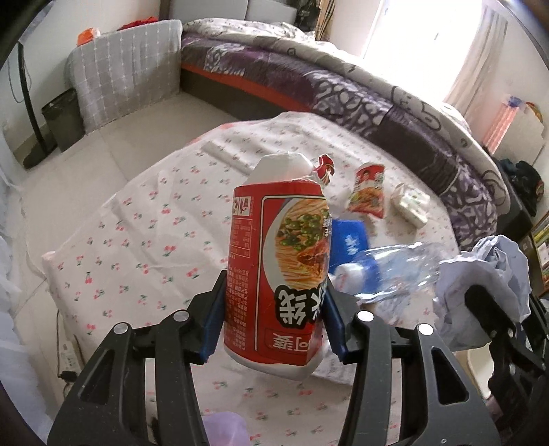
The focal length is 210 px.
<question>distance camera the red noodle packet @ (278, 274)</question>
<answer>8.3 centimeters</answer>
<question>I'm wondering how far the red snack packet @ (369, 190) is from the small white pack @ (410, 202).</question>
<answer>12.1 centimeters</answer>
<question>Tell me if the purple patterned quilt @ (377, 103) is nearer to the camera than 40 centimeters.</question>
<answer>no</answer>
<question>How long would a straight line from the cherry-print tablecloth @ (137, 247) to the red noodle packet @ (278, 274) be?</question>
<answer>23.8 centimeters</answer>
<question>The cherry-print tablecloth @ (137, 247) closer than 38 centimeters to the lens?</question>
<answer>yes</answer>
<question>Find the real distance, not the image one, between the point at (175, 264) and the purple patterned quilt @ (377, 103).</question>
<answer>68.4 centimeters</answer>
